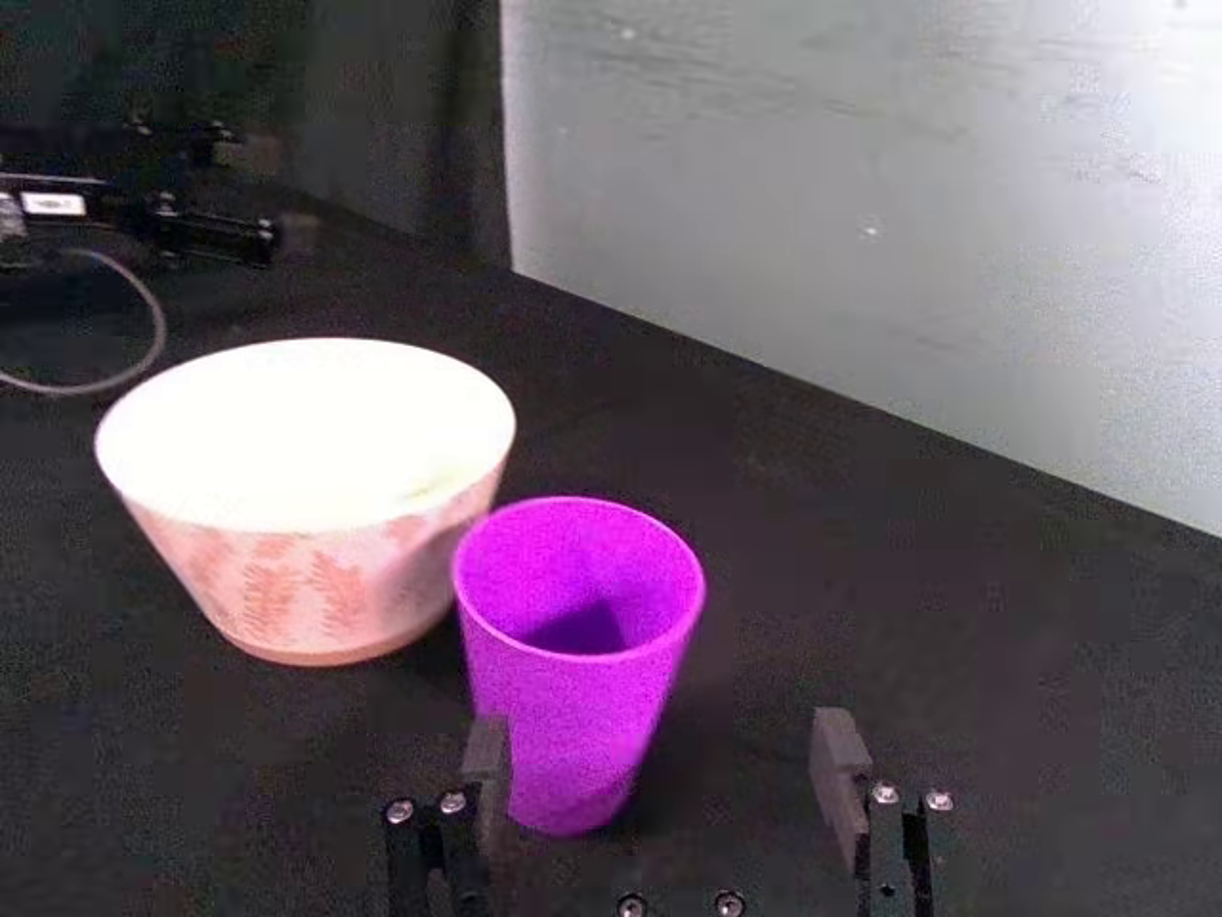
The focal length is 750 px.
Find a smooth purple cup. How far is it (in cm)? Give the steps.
Pixel: (579, 591)
Endpoints: (565, 498), (617, 811)
Apparent size = sqrt((617 - 565)**2 + (811 - 498)**2) = 317 px
Physical size ~ 9.3 cm
Depth = focal length * physical size / apparent size = 750 * 9.3 / 317 = 22.0 cm
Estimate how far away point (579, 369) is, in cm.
49.6
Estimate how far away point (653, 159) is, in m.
0.855
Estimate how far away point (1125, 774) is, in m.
0.264
